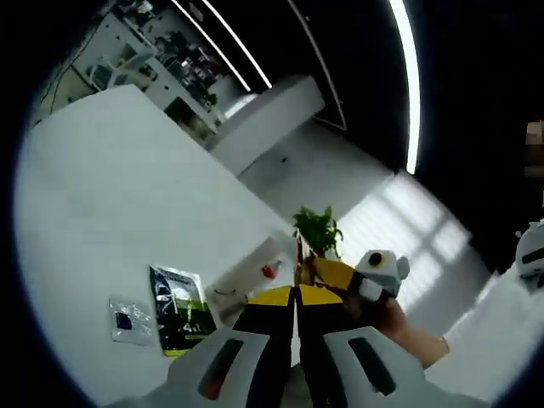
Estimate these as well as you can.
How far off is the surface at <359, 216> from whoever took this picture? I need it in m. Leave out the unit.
2.526
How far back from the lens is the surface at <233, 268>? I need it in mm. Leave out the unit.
288
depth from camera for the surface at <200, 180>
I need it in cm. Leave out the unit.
65.3
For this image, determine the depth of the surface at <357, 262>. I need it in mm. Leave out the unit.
2264
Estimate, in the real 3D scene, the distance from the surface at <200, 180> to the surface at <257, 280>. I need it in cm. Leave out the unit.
51.3
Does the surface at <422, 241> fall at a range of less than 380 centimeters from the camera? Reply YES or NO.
YES.
